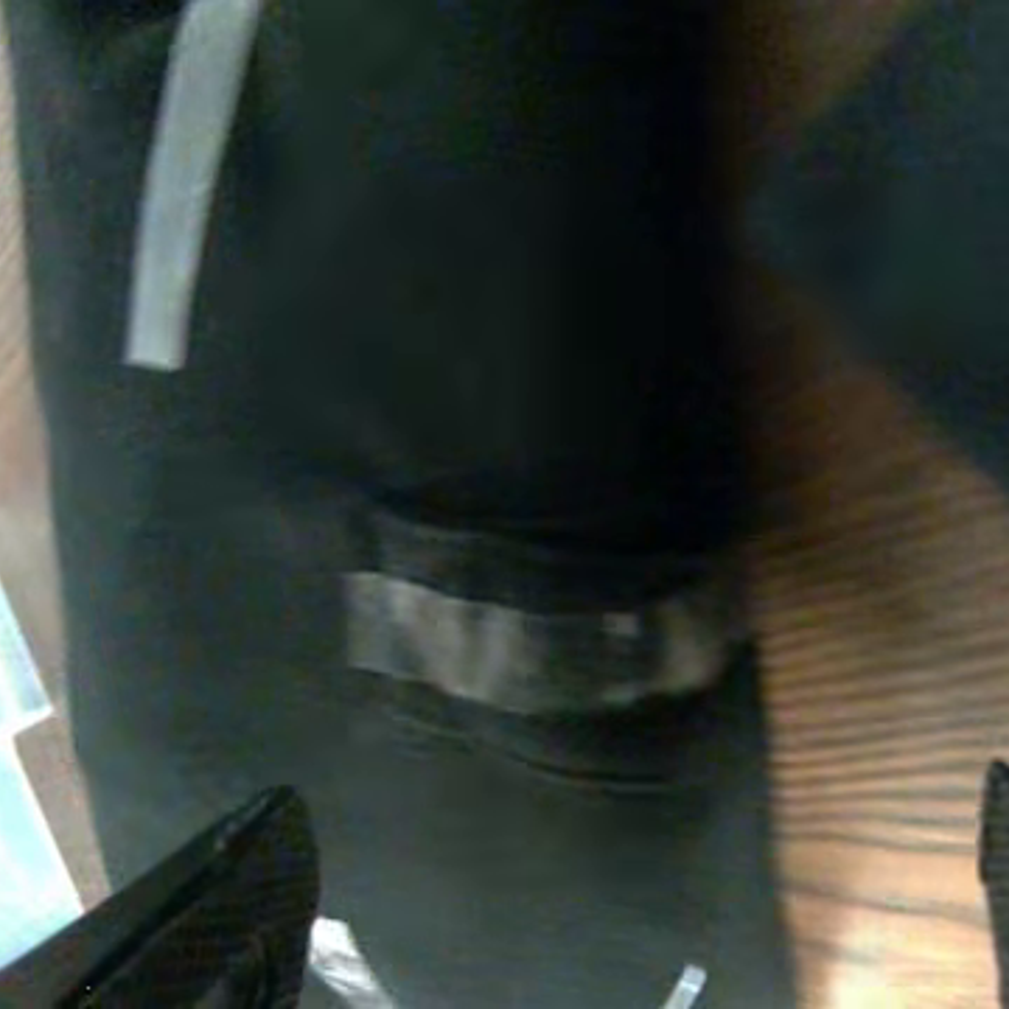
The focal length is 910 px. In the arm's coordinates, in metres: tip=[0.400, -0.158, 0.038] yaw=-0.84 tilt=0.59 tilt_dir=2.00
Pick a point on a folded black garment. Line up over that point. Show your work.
Folded black garment: at (421, 421)
Spot straight below the gripper: (681, 765)
Offset right in the picture ≈ -0.028 m
Offset up in the picture ≈ 0.040 m
Picture right, in the arm's axes = (cos(yaw), sin(yaw)) = (cos(-0.84), sin(-0.84)) = (0.667, -0.745)
Picture up, in the arm's axes = (-sin(yaw), cos(yaw)) = (0.745, 0.667)
Move = offset right × picture right + offset up × picture up = -0.028 × (0.667, -0.745) + 0.040 × (0.745, 0.667) = (0.011, 0.048) m
Target = tip + move = (0.400, -0.158) + (0.011, 0.048) = (0.411, -0.110) m
Length of the move = √(0.011² + 0.048²) = 0.049 m
Lined up before moving (within 0.02 m)? 0.049 ≥ 0.02, so no
